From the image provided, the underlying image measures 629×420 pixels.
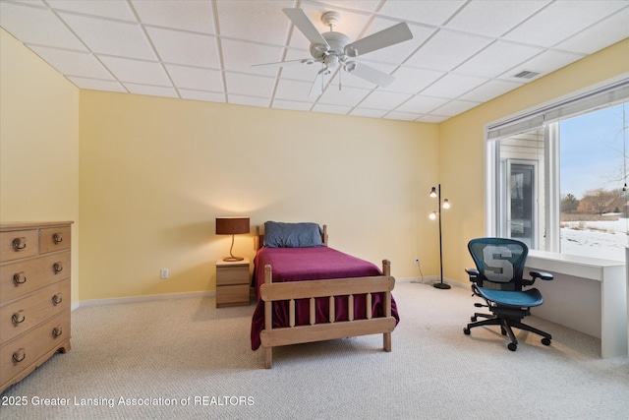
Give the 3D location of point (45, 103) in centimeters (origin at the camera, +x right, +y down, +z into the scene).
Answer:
(-273, -108, 281)

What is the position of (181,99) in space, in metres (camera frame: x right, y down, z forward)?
(-1.77, -1.46, 3.67)

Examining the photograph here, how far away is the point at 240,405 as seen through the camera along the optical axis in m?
1.66

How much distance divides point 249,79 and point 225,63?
0.36 metres

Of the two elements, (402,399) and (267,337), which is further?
(267,337)

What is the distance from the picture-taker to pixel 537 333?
2.44 meters

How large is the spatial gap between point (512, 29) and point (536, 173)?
198cm

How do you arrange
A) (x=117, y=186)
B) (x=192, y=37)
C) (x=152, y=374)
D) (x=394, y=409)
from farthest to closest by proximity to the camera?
1. (x=117, y=186)
2. (x=192, y=37)
3. (x=152, y=374)
4. (x=394, y=409)

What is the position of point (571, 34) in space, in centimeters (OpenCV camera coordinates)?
(213, -145, 230)

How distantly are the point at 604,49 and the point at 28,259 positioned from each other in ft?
16.2

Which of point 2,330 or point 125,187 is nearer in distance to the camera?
point 2,330

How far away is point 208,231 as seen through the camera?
3754 millimetres

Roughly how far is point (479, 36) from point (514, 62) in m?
0.69

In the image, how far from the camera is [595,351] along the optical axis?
7.48 ft

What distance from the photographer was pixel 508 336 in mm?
2545

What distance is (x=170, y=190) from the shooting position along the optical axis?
3.65 metres

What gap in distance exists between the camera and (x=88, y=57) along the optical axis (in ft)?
8.75

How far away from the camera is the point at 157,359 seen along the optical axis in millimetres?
2162

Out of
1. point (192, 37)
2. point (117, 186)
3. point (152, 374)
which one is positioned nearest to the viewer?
point (152, 374)

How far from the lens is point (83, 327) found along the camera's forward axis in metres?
2.76

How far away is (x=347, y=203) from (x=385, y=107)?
149 cm

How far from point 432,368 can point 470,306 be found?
1.67 meters

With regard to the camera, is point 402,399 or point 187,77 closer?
point 402,399
